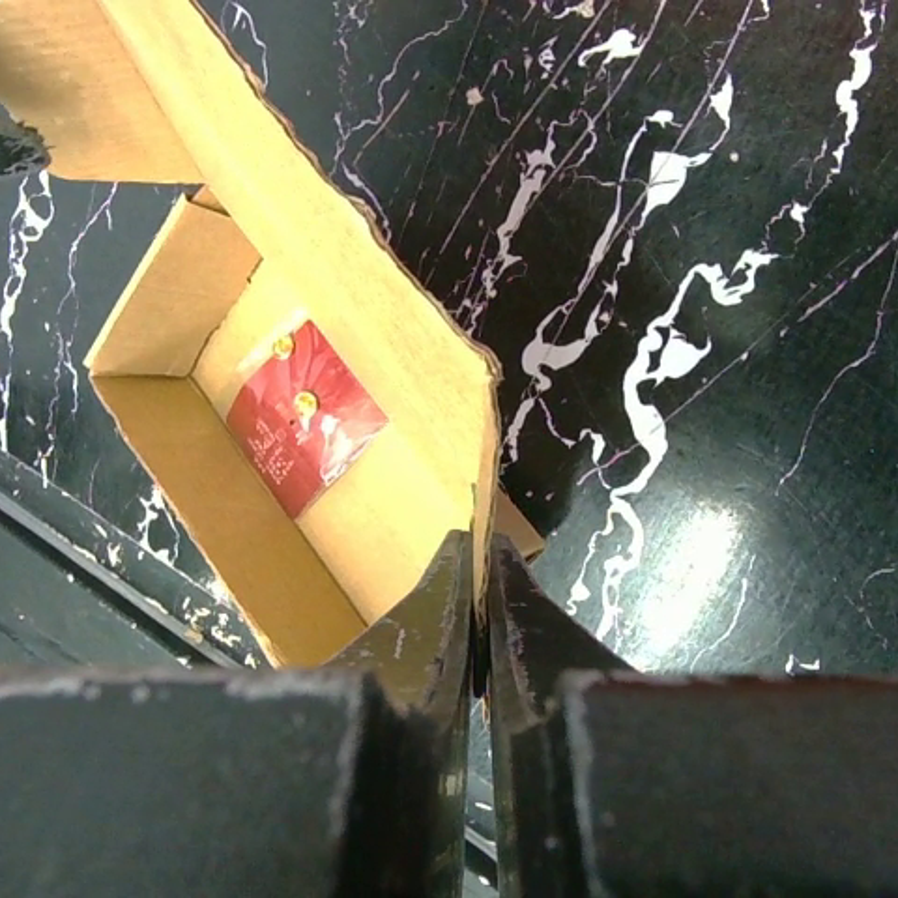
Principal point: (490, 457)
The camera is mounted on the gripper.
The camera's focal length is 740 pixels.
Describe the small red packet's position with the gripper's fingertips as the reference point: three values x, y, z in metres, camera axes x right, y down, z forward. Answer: (-0.079, -0.035, 0.165)
